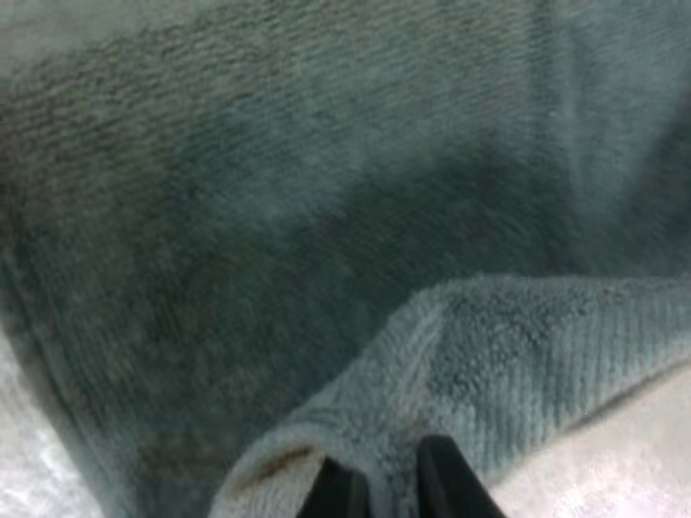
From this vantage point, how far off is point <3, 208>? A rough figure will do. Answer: 4 inches
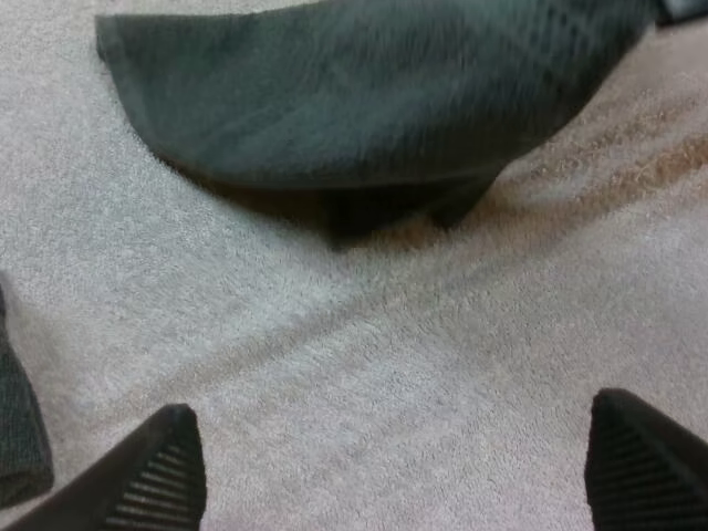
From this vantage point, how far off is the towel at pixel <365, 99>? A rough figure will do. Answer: 13 inches
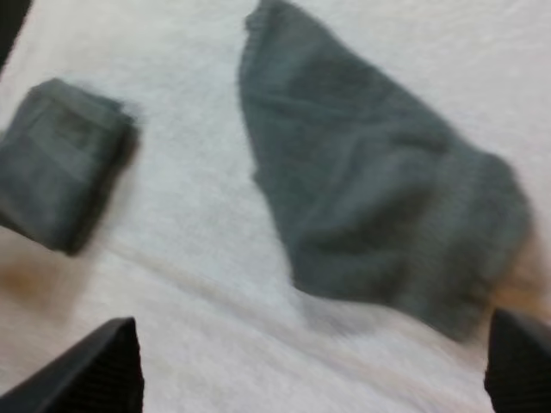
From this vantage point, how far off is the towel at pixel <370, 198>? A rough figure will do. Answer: 16 inches
